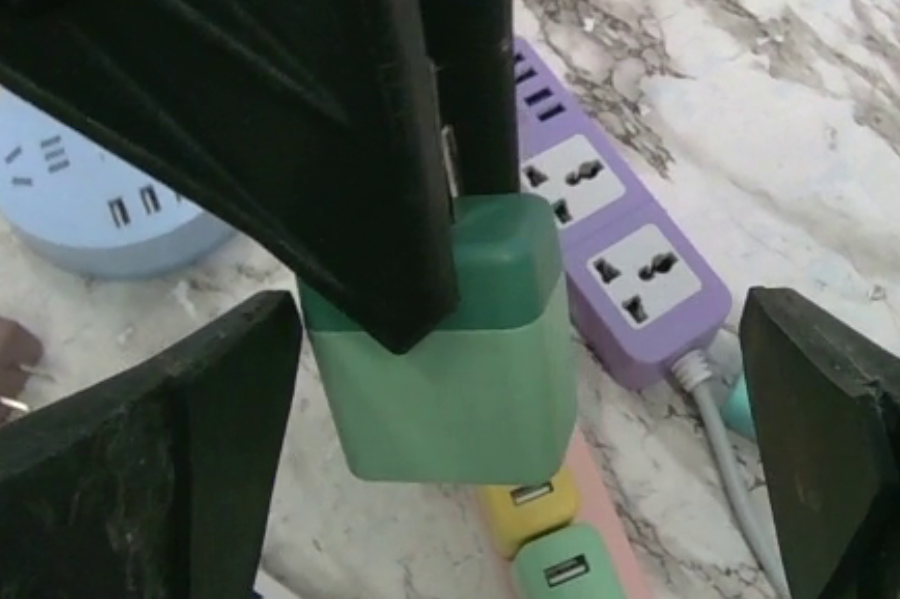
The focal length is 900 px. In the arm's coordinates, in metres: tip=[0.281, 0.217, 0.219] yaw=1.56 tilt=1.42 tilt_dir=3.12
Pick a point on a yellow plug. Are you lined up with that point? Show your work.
Yellow plug: pixel (529, 510)
Where the gripper would land if lowered vertically: (523, 305)
Offset right in the picture ≈ 0.008 m
Offset up in the picture ≈ -0.005 m
Picture right, in the arm's axes = (cos(yaw), sin(yaw)) = (cos(1.56), sin(1.56)) = (0.011, 1.000)
Picture up, in the arm's axes = (-sin(yaw), cos(yaw)) = (-1.000, 0.011)
Move = offset right · picture right + offset up · picture up = 0.008 · (0.011, 1.000) + (-0.005) · (-1.000, 0.011) = (0.005, 0.008) m
Goal = tip + move = (0.281, 0.217) + (0.005, 0.008) = (0.286, 0.225) m
Length of the move = √(0.005² + 0.008²) = 0.009 m
Lined up (within 0.02 m)? 0.009 < 0.02, so yes
